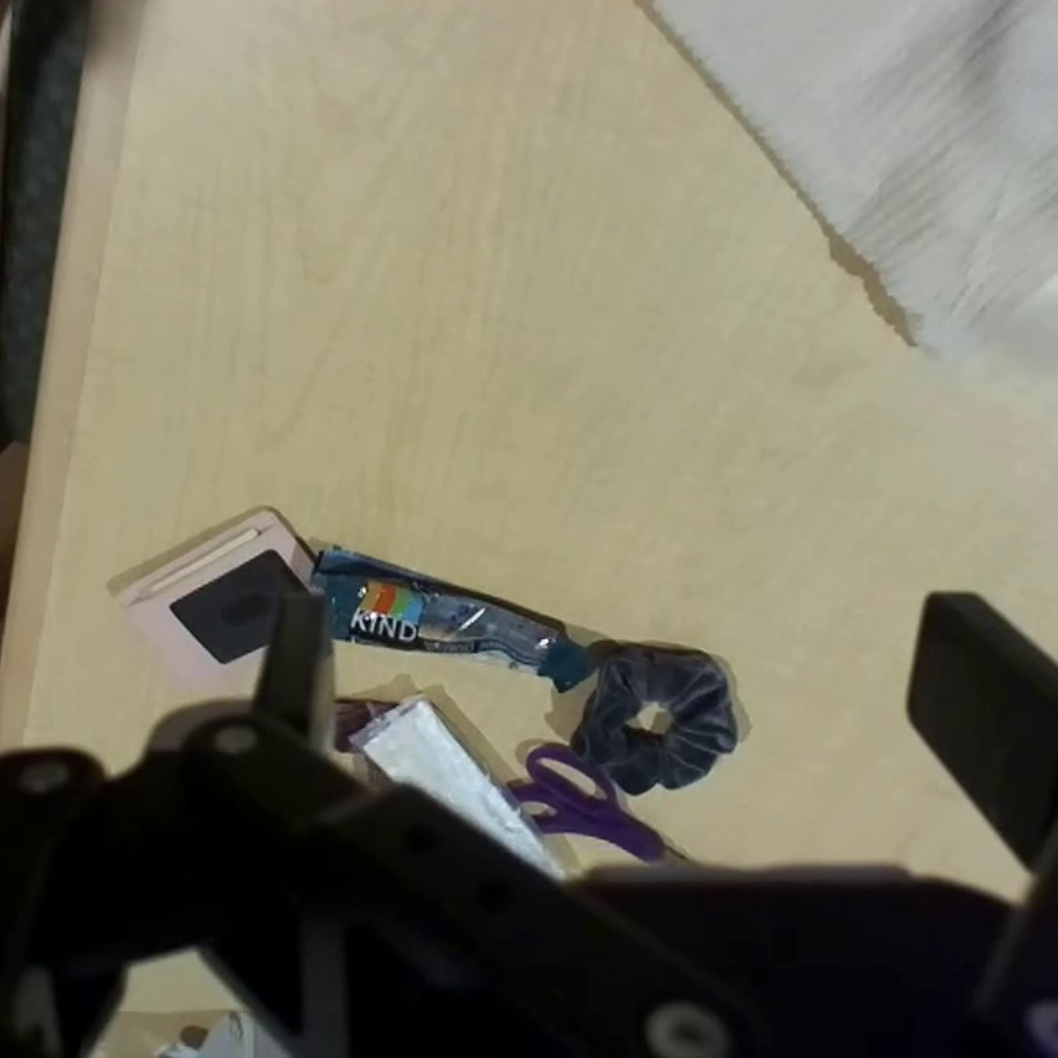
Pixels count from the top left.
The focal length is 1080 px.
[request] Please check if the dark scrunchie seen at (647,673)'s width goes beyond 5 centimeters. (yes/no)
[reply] Yes
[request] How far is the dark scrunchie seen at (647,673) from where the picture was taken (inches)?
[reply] 23.9 inches
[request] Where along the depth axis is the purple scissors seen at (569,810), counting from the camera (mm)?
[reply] 673 millimeters
